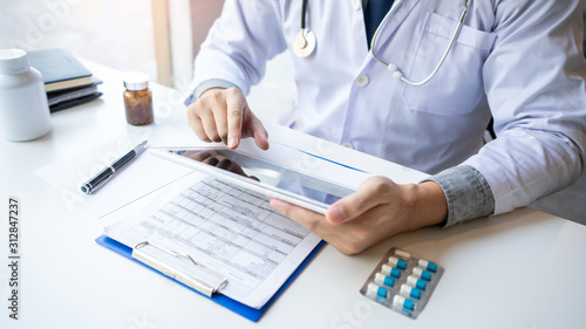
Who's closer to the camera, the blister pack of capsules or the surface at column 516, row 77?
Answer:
blister pack of capsules
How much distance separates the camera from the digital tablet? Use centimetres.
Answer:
78.5
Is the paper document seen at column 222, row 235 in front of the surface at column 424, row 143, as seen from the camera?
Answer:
Yes
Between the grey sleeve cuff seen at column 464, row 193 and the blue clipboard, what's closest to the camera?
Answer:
blue clipboard
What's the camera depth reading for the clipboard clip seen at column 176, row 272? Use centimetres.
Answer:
67.3
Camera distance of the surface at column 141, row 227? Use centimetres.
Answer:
73.8
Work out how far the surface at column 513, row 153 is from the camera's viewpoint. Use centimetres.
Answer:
81.2
